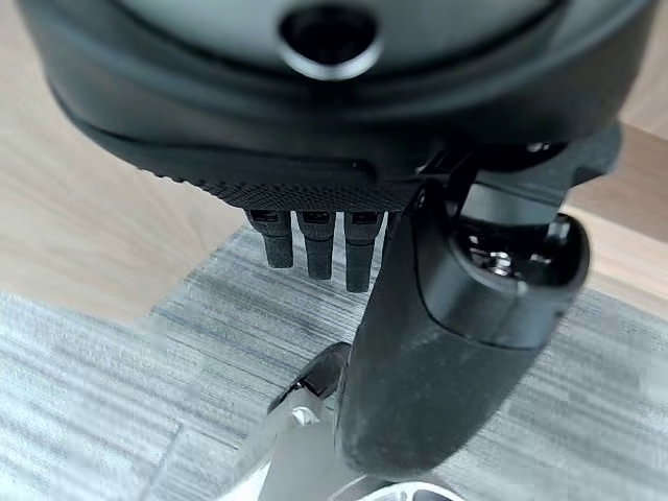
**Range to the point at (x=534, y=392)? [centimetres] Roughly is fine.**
55 centimetres

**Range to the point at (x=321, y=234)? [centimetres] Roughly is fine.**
16 centimetres

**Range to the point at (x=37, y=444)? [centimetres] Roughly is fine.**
56 centimetres

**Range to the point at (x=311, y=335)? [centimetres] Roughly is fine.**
59 centimetres

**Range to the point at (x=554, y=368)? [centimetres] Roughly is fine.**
56 centimetres

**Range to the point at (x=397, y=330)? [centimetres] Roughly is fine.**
7 centimetres

